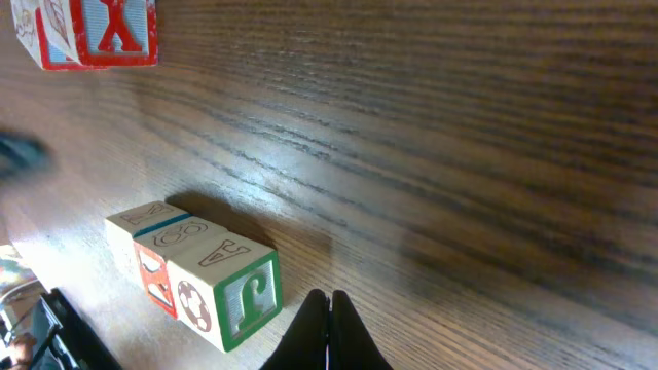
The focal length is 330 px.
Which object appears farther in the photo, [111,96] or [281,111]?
[111,96]

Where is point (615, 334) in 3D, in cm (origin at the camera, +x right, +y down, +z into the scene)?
(6.0, 3.1, 6.9)

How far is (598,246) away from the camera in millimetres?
67

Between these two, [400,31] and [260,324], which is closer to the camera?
[400,31]

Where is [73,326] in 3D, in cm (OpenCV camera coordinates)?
(-34.5, 19.5, 45.2)

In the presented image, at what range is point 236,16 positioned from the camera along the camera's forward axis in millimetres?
114

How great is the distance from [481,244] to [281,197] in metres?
0.070

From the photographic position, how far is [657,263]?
0.062 metres

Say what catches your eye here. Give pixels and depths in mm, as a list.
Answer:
- red-lettered block (98, 32): 127 mm

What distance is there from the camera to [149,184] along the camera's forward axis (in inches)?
7.67

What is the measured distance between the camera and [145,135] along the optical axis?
182 millimetres

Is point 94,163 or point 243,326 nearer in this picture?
point 243,326

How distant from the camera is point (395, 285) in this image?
0.332ft

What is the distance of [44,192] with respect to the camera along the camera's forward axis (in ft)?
1.272

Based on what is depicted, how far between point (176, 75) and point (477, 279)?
14.2 cm

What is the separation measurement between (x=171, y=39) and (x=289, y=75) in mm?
71

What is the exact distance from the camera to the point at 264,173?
0.126 metres

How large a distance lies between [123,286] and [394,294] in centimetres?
27.2
